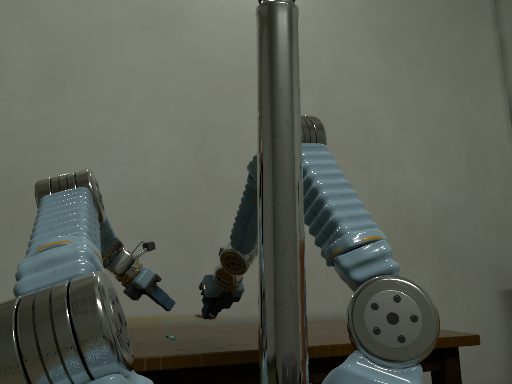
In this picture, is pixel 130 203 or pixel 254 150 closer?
pixel 130 203

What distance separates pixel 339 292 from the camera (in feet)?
5.702

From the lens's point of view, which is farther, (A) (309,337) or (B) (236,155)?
(B) (236,155)

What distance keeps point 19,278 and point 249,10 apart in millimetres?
1658

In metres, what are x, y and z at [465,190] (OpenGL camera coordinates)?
(1.049, 0.008, -2.118)

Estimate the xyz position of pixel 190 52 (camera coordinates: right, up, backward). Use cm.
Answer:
(-26.3, 56.1, -170.1)

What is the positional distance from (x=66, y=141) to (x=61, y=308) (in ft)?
3.935

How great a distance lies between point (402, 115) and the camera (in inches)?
81.10

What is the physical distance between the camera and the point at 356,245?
22.99 inches

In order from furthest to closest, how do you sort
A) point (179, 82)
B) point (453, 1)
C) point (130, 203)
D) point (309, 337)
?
point (453, 1) > point (179, 82) > point (130, 203) > point (309, 337)

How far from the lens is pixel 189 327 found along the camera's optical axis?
1417 millimetres

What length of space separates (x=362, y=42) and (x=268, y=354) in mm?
1942

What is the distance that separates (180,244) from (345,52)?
1.196 m

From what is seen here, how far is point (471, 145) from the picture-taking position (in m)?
2.198

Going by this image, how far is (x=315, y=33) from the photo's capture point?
1.959m

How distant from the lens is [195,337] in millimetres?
1155

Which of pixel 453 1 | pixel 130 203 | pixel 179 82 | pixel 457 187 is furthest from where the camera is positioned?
pixel 453 1

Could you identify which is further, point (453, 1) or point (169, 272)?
point (453, 1)

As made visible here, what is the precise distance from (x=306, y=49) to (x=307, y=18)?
0.161m

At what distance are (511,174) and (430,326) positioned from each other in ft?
6.942

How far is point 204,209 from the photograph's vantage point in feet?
5.227

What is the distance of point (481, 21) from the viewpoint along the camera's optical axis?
2.430 meters

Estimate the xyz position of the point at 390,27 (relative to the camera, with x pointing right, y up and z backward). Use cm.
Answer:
(68.3, 83.5, -214.8)
